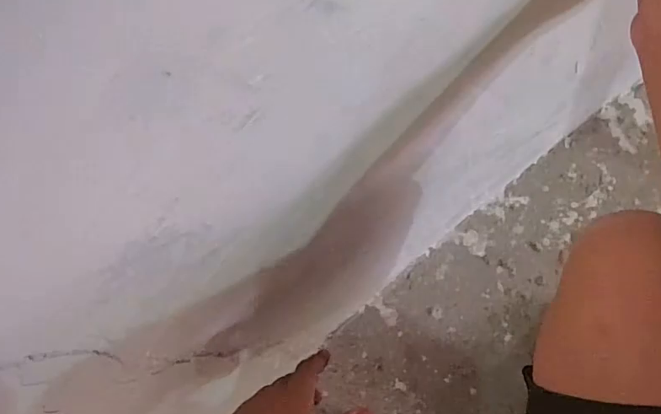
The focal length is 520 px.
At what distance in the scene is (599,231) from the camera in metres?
0.30

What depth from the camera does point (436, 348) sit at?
708mm

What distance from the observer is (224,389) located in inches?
22.28

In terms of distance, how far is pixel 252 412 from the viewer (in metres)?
0.37

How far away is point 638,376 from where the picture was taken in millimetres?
260

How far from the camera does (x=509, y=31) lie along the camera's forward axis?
1.149 ft
